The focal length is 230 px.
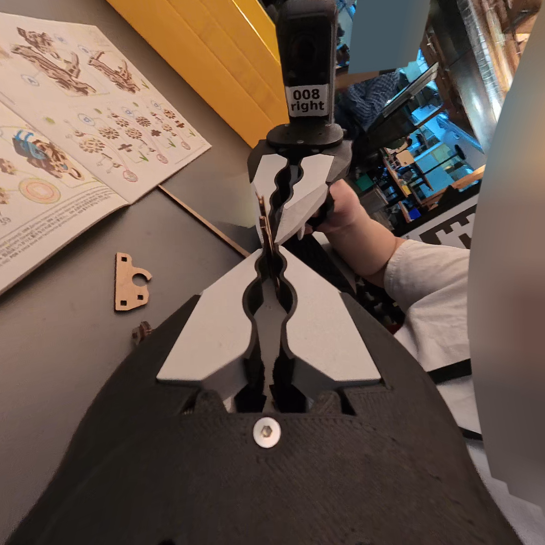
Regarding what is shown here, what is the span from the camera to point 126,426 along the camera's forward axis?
0.056 m

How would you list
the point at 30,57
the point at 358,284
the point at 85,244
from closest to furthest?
the point at 85,244, the point at 30,57, the point at 358,284

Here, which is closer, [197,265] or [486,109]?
[197,265]

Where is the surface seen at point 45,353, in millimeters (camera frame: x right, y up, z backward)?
(-103, -37, -107)

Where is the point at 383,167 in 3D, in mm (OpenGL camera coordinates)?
(2121, 2014, -4417)

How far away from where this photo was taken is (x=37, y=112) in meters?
0.148

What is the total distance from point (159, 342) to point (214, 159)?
255mm

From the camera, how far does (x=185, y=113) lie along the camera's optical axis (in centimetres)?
27.0

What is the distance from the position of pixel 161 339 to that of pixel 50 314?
0.265ft

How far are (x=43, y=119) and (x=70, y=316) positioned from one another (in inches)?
5.19

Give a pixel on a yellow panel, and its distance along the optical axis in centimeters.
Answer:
[206,53], 27.6 centimeters

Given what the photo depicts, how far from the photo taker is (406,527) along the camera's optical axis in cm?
3.9

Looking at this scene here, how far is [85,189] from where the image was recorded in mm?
138

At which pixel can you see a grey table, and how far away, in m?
(50, 347), 0.110 m

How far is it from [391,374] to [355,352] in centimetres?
1.1

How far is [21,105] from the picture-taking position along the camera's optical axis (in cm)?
14.3

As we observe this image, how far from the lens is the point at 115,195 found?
158mm

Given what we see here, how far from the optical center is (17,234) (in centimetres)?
10.8

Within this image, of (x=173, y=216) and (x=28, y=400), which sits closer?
(x=28, y=400)
